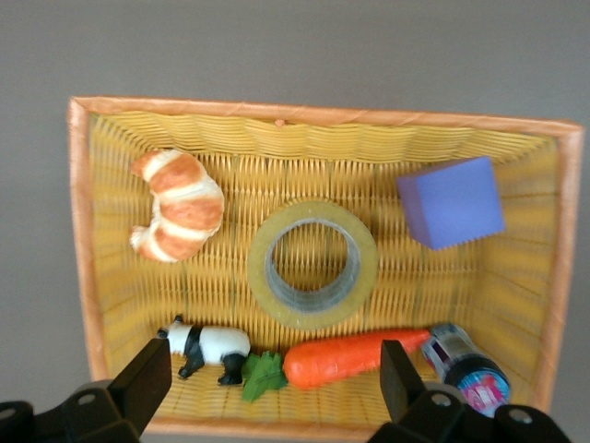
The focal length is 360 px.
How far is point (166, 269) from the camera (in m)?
0.351
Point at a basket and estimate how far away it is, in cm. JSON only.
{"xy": [501, 285], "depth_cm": 33.5}
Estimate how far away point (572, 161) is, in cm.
27.5
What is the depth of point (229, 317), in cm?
36.3
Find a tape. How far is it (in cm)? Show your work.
Pixel: (301, 309)
Endpoints: (248, 264), (377, 264)
Size in the image = 377 - 248 = 129 px
Real size ≈ 11.0 cm
Depth = focal length · real size / size in the image = 360 · 11.0 / 129 = 30.7 cm
